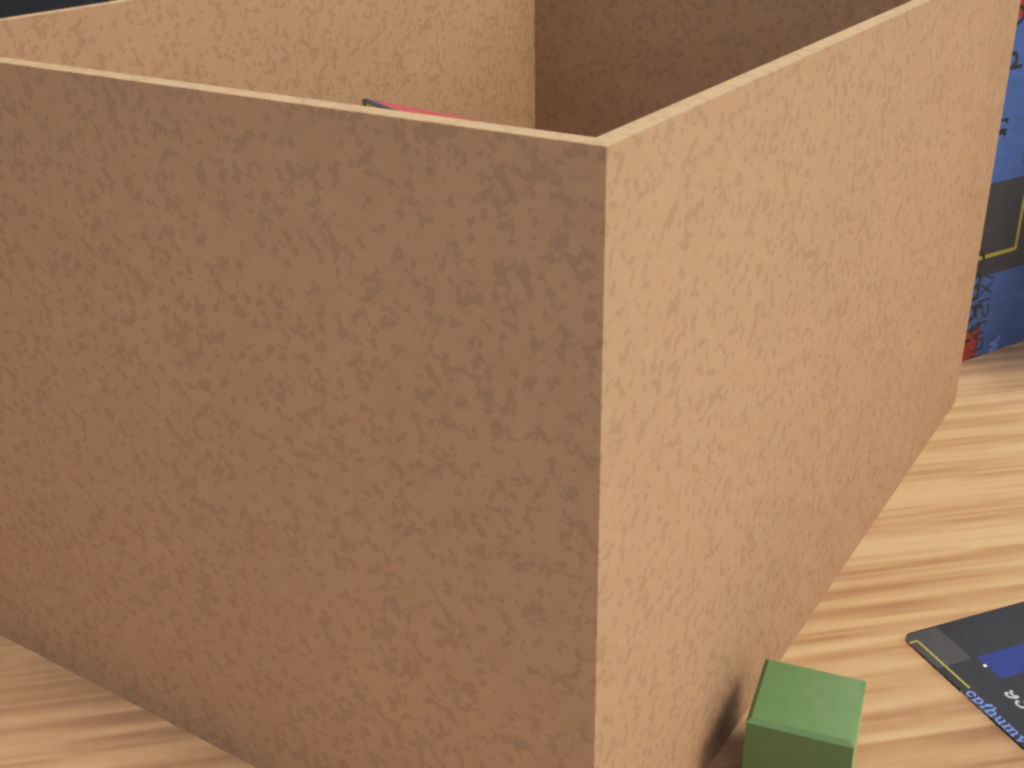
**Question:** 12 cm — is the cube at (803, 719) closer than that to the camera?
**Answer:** no

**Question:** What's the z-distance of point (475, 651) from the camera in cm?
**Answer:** 23.6

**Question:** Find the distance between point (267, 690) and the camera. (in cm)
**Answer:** 28.2

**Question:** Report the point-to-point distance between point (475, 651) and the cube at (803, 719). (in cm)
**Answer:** 8.8

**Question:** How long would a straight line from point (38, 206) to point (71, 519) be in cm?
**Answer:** 8.5

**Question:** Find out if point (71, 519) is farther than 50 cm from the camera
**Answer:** no

